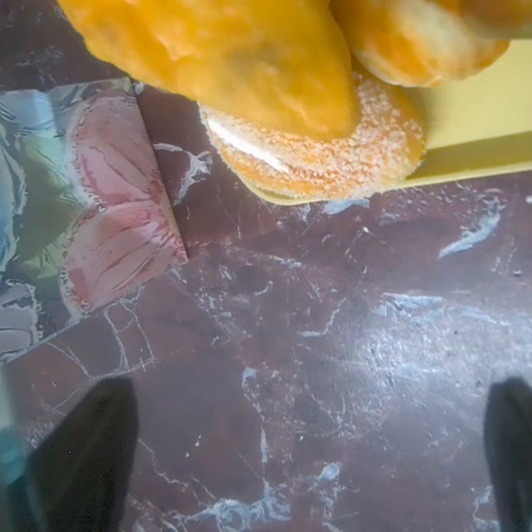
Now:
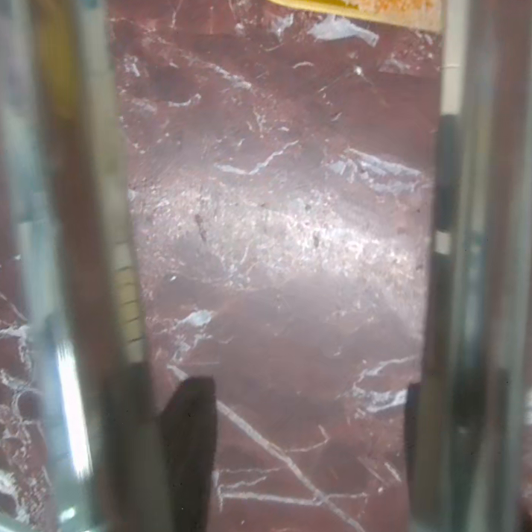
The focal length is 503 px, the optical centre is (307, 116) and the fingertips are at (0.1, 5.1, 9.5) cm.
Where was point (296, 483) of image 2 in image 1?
out of view
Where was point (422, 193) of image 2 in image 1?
[452, 315]
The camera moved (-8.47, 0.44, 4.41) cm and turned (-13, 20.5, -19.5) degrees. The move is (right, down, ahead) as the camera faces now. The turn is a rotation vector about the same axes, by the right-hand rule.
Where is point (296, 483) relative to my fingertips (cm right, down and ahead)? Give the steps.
Match in image 1: out of view, so can't triangulate
Estimated depth ≈ 24.1 cm
Right of the camera ≈ -0.5 cm
Down from the camera ≈ 16.4 cm
Offset = (right, down, depth) - fingertips = (-0.5, 16.4, 24.1) - (0.1, 5.1, 9.5) = (-0.6, 11.3, 14.6) cm
Is that point where the fingertips would close? no
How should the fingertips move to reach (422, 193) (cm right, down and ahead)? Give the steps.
Match in image 1: (452, 315)
Lens distortion: small
Without the rotation = (452, 315) rotated by (13, -20.5, 19.5) degrees = (218, 195)
Disparity in x = 218 - 422 = -204 px
Pixels from centre = 218 - 307 = -89 px
Depth = (focal length * move right - pixels from centre * move ahead) / disparity = (503 * (-8.47) - (-89) * 4.41) / (-204) = (-4260.41 - (-392.49)) / (-204) = -3867.92 / (-204) = 19.0 cm
Right of the camera ≈ 4.4 cm
Down from the camera ≈ 2.7 cm
Offset = (right, down, depth) - fingertips = (4.4, 2.7, 19.0) - (0.1, 5.1, 9.5) = (4.3, -2.4, 9.5) cm
Is that point where the fingertips would close? no
